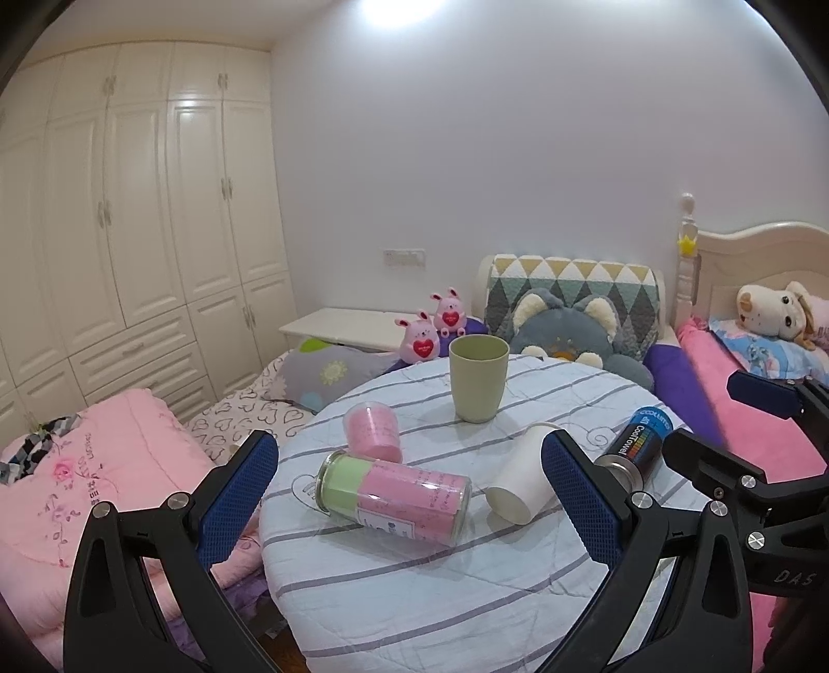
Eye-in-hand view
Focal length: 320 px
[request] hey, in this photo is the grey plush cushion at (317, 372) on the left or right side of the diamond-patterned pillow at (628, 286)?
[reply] left
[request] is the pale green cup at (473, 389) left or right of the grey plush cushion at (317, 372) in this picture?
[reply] right
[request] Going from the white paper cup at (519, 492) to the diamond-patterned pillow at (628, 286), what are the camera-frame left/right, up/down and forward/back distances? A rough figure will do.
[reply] right by 27 inches, up by 13 inches and forward by 27 inches
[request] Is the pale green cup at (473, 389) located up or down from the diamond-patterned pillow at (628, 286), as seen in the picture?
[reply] down
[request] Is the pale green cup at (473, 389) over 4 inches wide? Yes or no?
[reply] no
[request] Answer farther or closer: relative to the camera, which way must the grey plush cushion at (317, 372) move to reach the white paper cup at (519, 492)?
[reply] closer
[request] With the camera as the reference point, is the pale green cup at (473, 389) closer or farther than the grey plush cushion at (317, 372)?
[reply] closer
